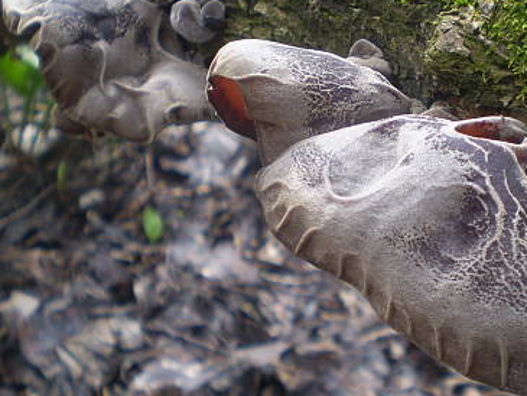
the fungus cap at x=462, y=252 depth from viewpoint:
12.1 cm.
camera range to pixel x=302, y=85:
14.0 cm.
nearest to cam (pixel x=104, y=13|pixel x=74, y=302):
Pixel x=104, y=13.
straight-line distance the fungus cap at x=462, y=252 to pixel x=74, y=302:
15.8 cm.
